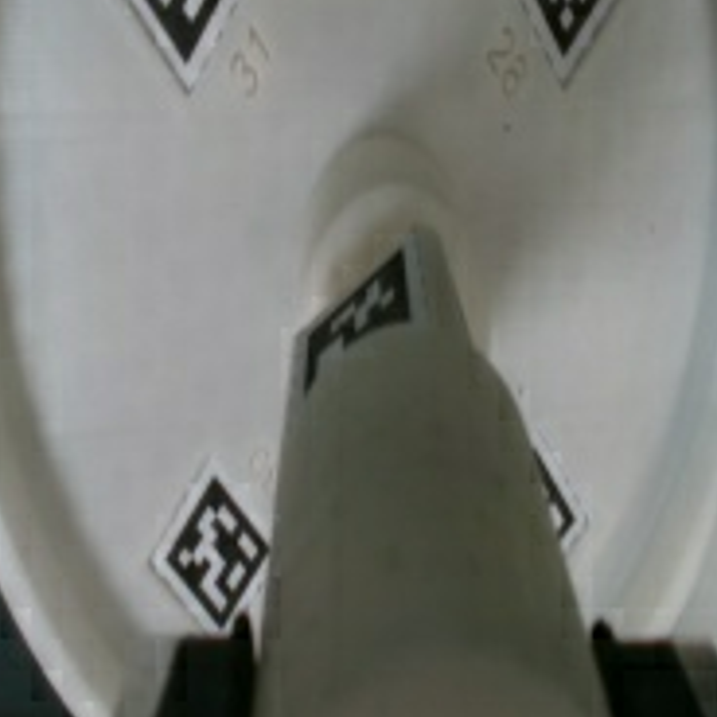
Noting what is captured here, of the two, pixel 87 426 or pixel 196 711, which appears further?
pixel 87 426

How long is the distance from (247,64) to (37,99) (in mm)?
46

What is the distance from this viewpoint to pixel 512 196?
0.501 ft

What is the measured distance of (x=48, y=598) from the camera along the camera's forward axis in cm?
16.0

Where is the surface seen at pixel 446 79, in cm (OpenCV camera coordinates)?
(2.1, -3.7, 14.4)

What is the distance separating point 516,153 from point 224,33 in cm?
7.1

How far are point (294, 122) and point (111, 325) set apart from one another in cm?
5.3

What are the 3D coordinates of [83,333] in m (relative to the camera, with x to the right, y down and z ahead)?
(-0.067, -0.003, 0.153)

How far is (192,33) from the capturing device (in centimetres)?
13.8

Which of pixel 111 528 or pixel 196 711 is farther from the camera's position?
pixel 111 528

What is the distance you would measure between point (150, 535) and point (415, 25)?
103 millimetres

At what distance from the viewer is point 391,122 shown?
0.146 meters

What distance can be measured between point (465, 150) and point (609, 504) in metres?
0.078

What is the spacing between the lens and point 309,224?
14.9cm

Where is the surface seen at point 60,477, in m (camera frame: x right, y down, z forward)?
(-0.076, 0.017, 0.161)

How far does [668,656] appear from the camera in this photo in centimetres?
7.9

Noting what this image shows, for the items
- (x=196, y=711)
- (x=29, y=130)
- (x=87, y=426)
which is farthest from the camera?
(x=87, y=426)

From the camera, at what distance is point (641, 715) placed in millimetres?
74

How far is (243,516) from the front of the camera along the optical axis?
0.171 metres

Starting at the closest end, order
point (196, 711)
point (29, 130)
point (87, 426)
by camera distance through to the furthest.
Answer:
point (196, 711), point (29, 130), point (87, 426)

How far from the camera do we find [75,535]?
0.542ft

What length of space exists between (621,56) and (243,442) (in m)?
0.109
